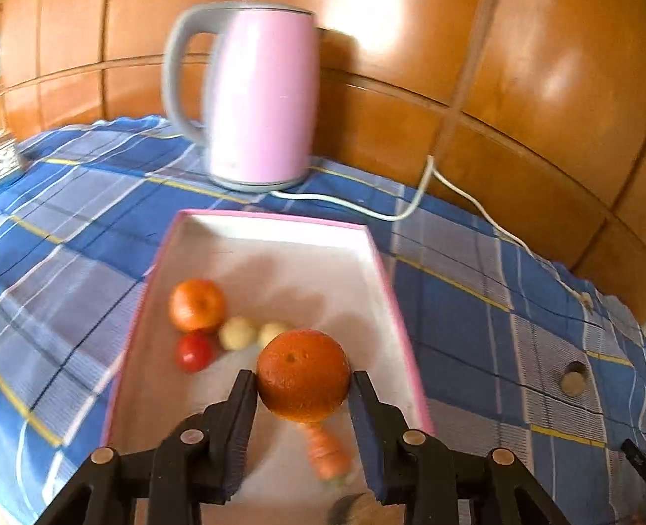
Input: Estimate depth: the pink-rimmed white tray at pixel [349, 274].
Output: 0.290 m
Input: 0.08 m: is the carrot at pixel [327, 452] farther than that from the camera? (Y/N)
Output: Y
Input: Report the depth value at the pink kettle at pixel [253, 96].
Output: 0.300 m
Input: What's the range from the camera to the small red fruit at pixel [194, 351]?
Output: 0.174 m
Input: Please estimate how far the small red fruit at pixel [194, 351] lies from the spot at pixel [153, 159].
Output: 0.376 m
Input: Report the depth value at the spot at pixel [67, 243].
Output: 0.250 m
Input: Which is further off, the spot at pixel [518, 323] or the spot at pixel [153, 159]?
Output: The spot at pixel [153, 159]
